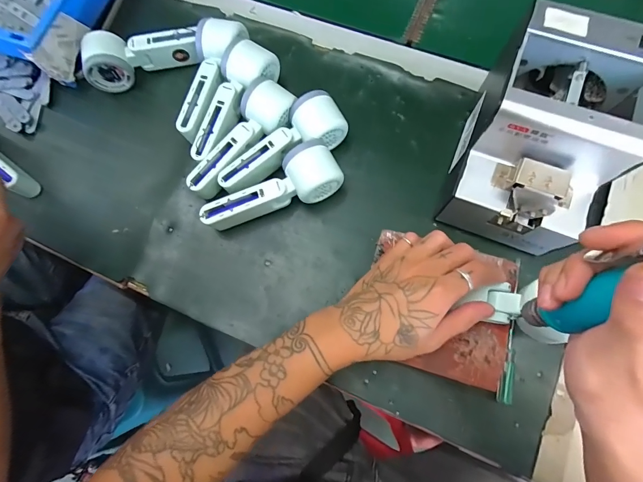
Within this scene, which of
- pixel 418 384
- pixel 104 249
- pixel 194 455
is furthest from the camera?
pixel 104 249

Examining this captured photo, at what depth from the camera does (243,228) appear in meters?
0.434

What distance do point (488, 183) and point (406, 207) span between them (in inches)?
4.30

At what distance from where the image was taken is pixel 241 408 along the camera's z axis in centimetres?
29.3

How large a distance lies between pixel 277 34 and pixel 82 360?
0.592m

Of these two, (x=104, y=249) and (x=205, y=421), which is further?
(x=104, y=249)

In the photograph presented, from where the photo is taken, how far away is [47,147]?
49.6cm

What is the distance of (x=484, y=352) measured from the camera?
0.337 meters

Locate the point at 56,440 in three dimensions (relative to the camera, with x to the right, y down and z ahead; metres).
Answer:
(-0.389, 0.294, 0.506)

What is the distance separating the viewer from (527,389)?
36.0 centimetres

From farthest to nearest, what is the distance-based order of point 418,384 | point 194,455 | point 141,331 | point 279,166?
point 141,331
point 279,166
point 418,384
point 194,455

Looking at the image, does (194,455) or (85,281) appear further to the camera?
(85,281)

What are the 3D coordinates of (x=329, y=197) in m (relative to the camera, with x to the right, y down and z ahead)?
(0.010, -0.054, 0.426)

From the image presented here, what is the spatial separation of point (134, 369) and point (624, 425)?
661mm

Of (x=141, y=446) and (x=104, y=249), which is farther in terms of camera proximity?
(x=104, y=249)

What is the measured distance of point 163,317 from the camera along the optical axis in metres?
0.685

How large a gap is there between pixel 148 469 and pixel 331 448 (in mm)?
287

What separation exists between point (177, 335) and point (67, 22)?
2.810ft

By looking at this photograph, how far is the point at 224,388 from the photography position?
304 mm

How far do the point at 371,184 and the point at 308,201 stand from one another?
0.287 ft

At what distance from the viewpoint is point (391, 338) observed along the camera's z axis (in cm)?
29.0

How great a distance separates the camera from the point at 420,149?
44.7 centimetres

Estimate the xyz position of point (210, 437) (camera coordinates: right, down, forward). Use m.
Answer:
(-0.093, 0.165, 0.289)
